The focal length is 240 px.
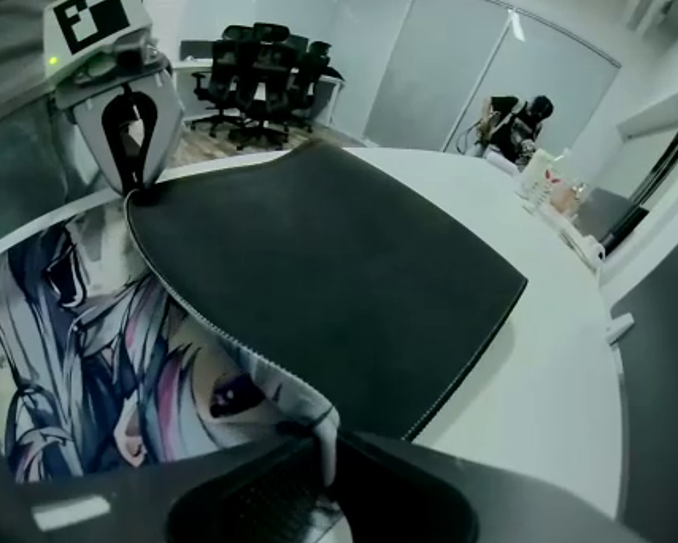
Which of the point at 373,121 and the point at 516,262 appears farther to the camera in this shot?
the point at 373,121

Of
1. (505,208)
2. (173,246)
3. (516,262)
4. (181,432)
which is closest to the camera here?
(181,432)

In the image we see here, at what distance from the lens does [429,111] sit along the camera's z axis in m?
2.614

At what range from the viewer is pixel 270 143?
246.6cm

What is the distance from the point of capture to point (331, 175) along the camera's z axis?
0.860 feet

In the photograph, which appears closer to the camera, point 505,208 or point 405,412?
point 405,412

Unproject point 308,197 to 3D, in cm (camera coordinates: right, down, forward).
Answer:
(-2.7, -6.9, 22.2)

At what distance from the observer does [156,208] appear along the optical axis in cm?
17.7

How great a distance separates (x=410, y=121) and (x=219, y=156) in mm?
2270

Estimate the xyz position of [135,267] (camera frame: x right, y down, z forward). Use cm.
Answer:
(-14.7, -0.9, 14.2)

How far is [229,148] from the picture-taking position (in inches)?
85.32

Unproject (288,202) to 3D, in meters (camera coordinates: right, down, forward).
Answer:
(-0.045, -0.062, 0.211)

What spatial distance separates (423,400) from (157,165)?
272mm

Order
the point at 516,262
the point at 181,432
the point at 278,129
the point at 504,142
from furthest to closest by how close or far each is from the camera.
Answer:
the point at 278,129
the point at 504,142
the point at 516,262
the point at 181,432

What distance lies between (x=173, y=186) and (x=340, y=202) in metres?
0.164

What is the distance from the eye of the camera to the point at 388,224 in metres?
0.216

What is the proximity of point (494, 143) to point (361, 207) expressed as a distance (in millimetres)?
2474

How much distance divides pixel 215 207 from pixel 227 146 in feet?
8.333

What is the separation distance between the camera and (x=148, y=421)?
0.091 meters

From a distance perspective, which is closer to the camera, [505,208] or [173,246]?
[173,246]

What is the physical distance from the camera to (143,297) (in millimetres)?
130

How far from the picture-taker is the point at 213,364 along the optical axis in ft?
0.382

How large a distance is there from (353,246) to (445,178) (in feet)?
1.370
